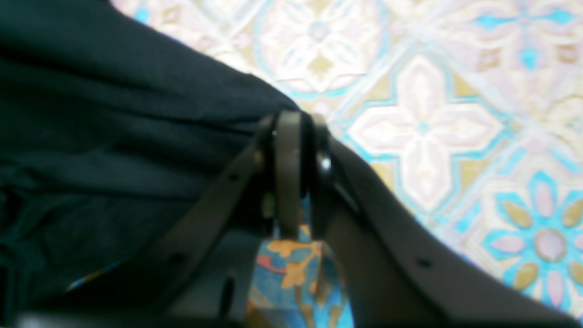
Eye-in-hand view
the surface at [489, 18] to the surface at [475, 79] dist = 0.040 metres
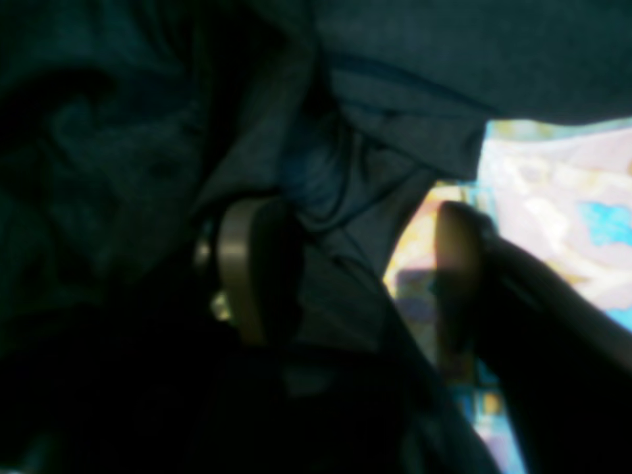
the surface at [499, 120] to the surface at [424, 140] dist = 0.022 metres
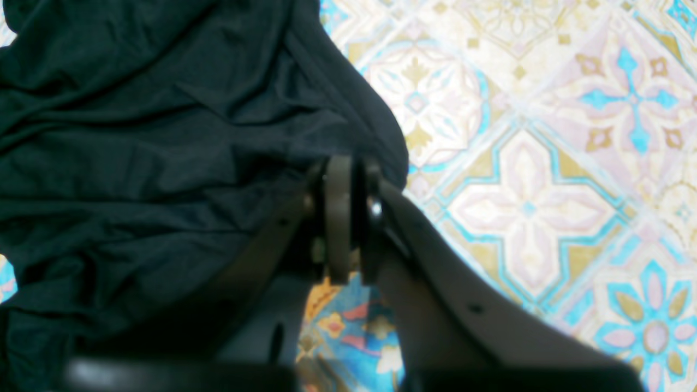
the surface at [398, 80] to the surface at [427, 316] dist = 0.155 metres
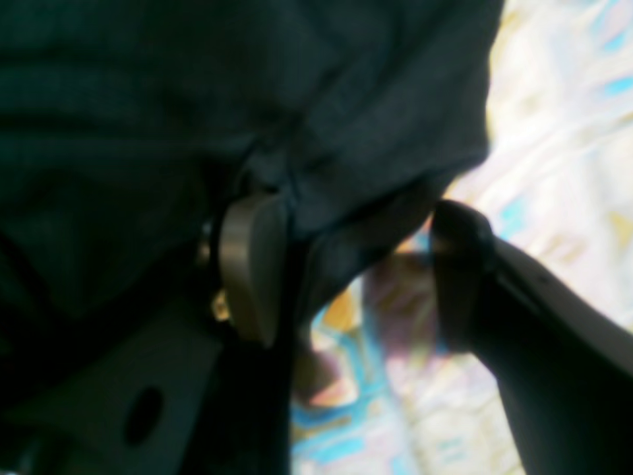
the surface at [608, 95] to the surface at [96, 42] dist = 0.172 metres
